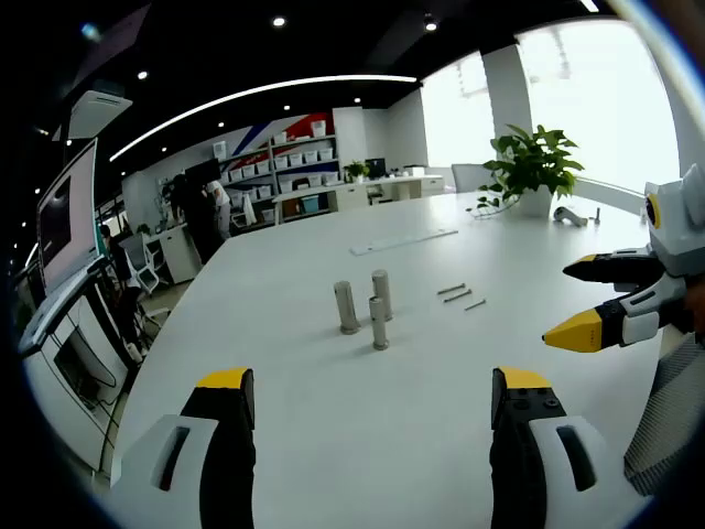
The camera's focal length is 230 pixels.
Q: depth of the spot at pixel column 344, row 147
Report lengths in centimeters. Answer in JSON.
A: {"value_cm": 495.2}
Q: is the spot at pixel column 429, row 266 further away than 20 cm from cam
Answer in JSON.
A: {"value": true}
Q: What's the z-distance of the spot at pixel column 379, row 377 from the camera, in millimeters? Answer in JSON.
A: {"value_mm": 213}
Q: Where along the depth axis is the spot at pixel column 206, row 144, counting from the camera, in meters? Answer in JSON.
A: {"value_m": 4.042}
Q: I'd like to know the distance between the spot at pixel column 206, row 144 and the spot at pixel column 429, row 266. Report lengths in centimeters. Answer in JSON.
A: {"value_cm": 617.4}
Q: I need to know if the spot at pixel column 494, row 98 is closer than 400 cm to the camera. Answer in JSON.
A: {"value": true}
